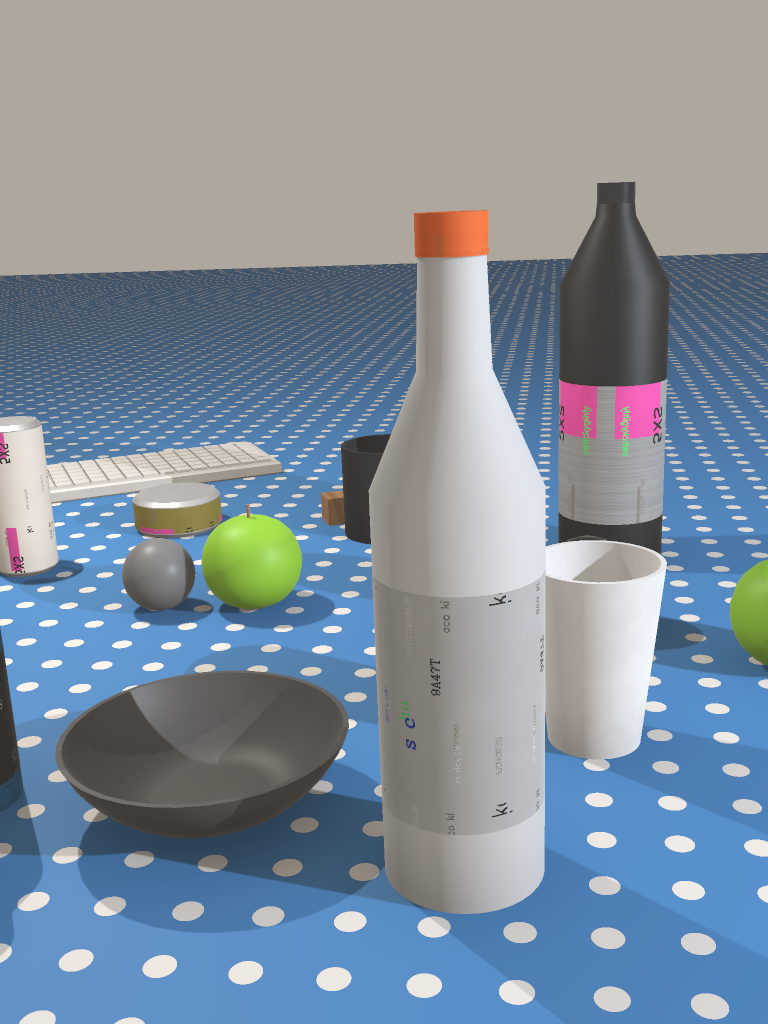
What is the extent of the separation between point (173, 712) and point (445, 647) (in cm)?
24.4

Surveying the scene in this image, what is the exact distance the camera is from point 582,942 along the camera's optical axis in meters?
0.469

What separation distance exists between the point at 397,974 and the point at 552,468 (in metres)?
0.865

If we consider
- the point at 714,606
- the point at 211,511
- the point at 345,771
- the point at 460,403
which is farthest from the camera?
the point at 211,511

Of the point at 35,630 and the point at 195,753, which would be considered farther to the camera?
the point at 35,630

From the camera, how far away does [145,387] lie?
1935 millimetres

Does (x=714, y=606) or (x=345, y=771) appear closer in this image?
(x=345, y=771)

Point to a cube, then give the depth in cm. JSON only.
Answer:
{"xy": [333, 507], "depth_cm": 107.4}

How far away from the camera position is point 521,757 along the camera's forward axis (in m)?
0.478

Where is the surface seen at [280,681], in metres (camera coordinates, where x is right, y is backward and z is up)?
(-0.060, -0.642, -0.099)

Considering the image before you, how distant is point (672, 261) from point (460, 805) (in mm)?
4380

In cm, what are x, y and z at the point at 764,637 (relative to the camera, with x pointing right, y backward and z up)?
(24.0, -69.4, -7.9)

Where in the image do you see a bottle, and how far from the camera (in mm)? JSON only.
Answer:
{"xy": [459, 604], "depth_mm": 450}

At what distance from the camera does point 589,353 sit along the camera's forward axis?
2.881 feet

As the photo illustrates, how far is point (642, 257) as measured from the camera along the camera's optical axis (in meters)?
0.864

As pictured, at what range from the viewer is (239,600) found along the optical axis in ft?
2.757

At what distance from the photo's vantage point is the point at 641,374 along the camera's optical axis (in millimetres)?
877

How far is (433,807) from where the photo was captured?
0.479m

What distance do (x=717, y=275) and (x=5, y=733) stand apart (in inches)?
141.04
